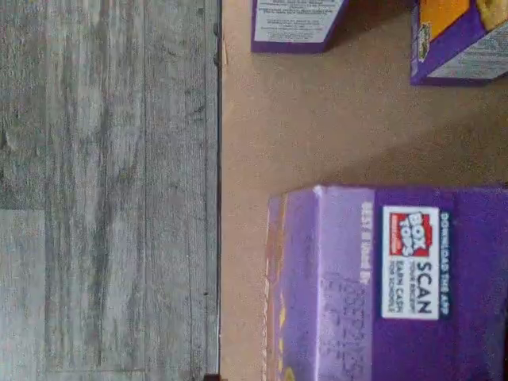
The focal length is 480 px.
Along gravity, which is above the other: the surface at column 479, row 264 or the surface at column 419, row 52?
The surface at column 479, row 264.
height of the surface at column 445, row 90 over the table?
0.0 centimeters.
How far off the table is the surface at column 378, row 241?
20.3 centimeters.
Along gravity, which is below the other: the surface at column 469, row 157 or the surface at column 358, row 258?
The surface at column 469, row 157.
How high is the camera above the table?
31.0 centimeters.
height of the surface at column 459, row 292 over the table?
20.4 centimeters.
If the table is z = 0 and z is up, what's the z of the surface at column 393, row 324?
20.4 centimeters.
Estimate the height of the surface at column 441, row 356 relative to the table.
20.5 centimeters.
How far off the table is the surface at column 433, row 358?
20.5 centimeters.
